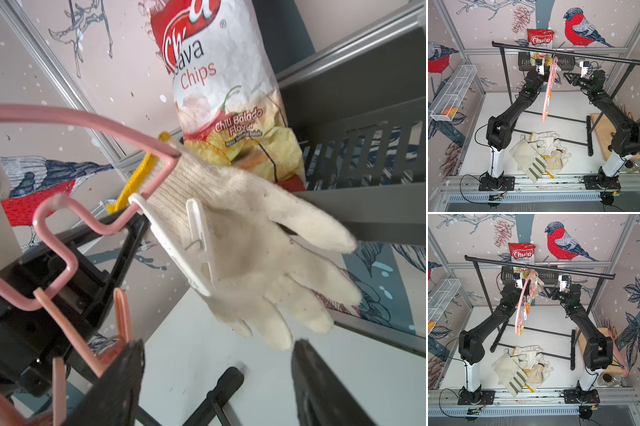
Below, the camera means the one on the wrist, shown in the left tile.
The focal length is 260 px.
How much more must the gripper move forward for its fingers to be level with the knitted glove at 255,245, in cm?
10 centimeters
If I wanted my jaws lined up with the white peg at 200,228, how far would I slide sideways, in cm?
1 centimeter left
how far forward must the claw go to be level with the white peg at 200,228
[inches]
4 inches
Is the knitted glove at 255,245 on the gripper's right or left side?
Right
